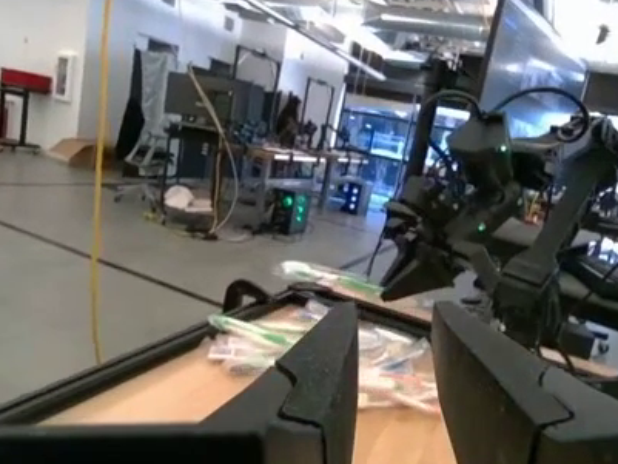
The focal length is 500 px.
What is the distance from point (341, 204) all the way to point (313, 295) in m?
4.96

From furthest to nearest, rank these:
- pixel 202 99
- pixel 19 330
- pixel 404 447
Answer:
pixel 202 99 → pixel 19 330 → pixel 404 447

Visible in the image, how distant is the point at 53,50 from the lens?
5.99 meters

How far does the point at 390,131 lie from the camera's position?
542.0 cm

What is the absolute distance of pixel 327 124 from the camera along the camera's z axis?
220.78 inches

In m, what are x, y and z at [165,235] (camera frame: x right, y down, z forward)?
(-1.228, 0.026, 4.405)

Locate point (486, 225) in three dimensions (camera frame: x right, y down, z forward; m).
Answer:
(0.201, -0.007, 0.551)

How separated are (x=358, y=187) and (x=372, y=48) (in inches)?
60.91

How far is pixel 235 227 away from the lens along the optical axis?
16.805ft

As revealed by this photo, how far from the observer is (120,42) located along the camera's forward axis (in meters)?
5.91

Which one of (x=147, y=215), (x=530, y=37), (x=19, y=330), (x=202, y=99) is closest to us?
(x=530, y=37)

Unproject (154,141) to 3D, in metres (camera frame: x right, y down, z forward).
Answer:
(-1.617, -0.960, 5.390)

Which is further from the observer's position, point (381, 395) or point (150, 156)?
point (150, 156)

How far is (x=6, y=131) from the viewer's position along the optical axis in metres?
6.20

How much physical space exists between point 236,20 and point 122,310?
4.17 metres

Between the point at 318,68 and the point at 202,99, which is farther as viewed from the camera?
the point at 318,68

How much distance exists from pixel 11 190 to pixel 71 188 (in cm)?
55.3

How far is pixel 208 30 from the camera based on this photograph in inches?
230.74

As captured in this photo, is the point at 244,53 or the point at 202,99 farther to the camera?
the point at 244,53

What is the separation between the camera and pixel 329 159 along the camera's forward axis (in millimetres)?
5492

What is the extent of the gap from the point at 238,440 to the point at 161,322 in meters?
2.84

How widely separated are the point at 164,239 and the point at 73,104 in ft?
9.48

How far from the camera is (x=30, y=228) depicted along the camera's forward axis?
12.795ft
